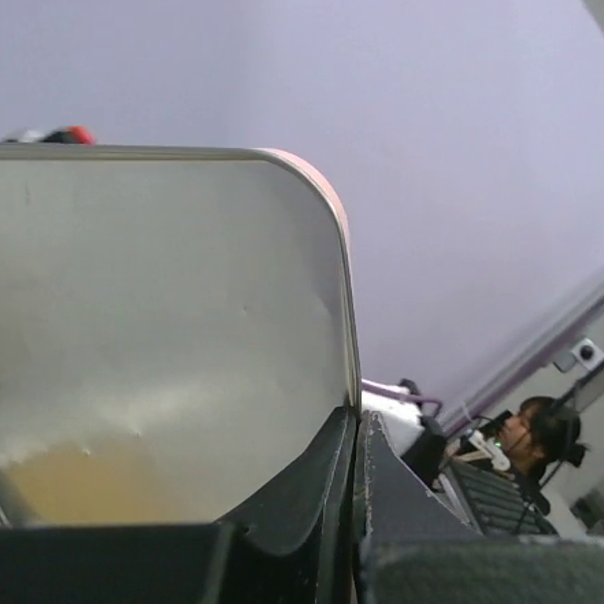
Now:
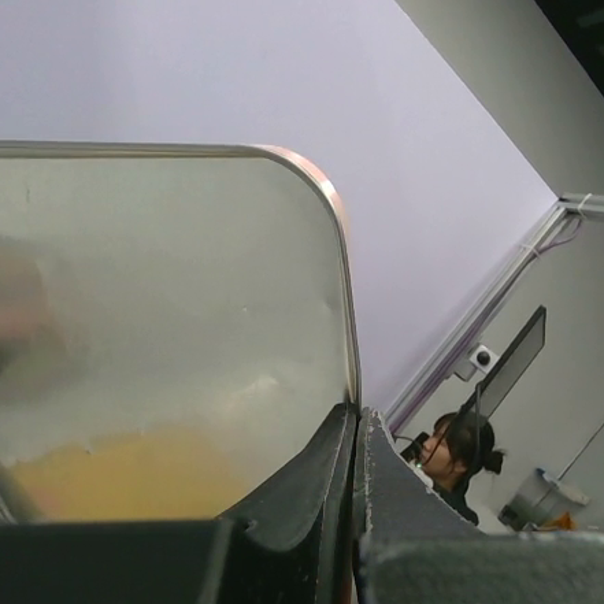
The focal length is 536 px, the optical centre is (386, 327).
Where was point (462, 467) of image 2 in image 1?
[541, 453]
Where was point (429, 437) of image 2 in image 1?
[512, 416]
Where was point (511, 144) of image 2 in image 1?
out of view
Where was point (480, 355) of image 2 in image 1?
[583, 348]
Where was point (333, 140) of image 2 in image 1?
[463, 107]
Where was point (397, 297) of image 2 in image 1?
[505, 277]
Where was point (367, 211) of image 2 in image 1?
[488, 185]
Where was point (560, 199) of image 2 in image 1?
out of view
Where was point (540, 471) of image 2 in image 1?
out of view
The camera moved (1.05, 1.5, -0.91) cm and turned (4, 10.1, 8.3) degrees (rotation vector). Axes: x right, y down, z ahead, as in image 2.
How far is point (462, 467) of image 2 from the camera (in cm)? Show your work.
Same point in image 1: (541, 453)
Lens distortion: small
Without the rotation = (541, 453) rotated by (-4, -10.1, -8.3) degrees = (463, 471)
Shift in y = 471 − 467 = 4 px, too small to triangulate
Estimated depth ≈ 168.5 cm
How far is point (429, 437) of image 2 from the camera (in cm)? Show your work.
Same point in image 1: (512, 416)
Lens distortion: small
Without the rotation = (512, 416) rotated by (-4, -10.1, -8.3) degrees = (430, 440)
Shift in y = 440 − 437 = 3 px, too small to triangulate
Estimated depth ≈ 177.9 cm
